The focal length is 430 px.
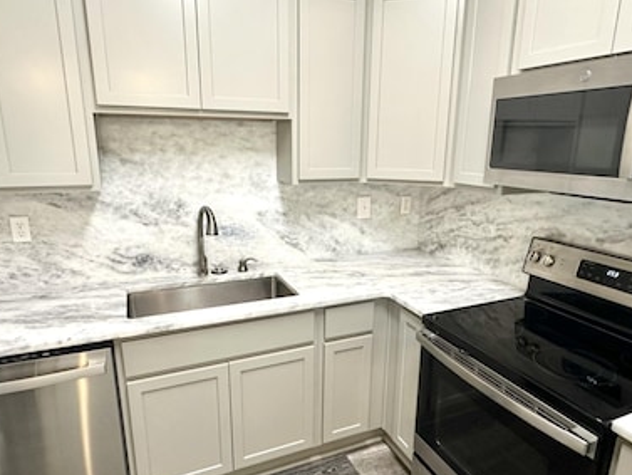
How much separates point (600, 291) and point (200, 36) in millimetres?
1951

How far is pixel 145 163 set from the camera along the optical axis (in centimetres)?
216

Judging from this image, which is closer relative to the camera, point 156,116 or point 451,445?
point 451,445

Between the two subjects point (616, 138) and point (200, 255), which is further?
point (200, 255)

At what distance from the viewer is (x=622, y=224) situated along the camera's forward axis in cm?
166

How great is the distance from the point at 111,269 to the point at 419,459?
5.73 ft

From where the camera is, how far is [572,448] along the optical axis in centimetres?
114

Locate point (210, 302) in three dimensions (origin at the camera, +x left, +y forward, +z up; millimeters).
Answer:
(562, 2279, -356)

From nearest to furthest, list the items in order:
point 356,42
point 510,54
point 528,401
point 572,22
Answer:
point 528,401, point 572,22, point 510,54, point 356,42

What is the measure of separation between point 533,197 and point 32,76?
218 cm

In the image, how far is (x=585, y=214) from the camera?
1803 mm

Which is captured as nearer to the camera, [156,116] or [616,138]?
[616,138]

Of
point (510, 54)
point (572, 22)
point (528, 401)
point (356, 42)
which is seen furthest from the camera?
point (356, 42)

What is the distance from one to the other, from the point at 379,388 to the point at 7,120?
203 centimetres

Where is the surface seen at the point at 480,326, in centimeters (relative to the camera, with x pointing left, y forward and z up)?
(-65, 166, -36)

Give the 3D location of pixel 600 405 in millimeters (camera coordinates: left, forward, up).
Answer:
(-785, 1143, -464)

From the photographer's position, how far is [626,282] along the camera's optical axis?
1.58m

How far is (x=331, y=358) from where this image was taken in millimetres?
2074

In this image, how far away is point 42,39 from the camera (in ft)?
5.45

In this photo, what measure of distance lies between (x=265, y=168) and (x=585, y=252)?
5.23 feet

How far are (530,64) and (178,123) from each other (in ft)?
5.27

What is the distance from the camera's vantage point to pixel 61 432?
1.60 meters

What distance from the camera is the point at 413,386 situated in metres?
1.98
